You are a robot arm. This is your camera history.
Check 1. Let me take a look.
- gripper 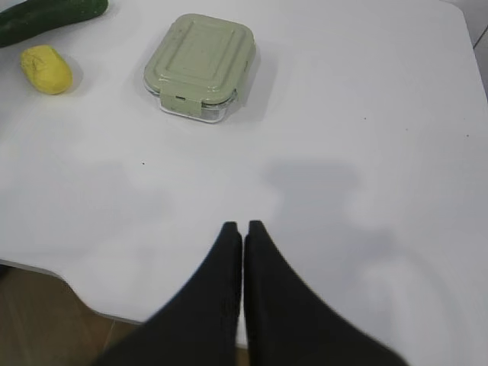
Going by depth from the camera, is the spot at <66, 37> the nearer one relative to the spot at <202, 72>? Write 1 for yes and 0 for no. 0
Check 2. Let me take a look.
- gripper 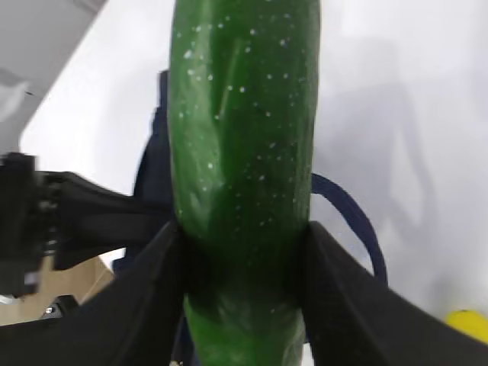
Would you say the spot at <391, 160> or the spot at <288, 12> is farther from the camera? The spot at <391, 160>
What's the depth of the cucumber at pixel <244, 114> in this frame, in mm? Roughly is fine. 94 millimetres
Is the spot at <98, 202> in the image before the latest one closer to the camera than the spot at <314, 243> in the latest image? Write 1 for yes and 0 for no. 0
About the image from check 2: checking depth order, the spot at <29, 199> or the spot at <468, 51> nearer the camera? The spot at <29, 199>
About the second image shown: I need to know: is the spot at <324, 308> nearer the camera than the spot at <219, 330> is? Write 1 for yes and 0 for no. 1
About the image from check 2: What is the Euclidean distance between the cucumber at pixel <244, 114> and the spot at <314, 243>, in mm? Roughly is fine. 39 millimetres
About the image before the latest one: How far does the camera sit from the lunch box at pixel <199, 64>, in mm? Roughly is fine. 417 millimetres
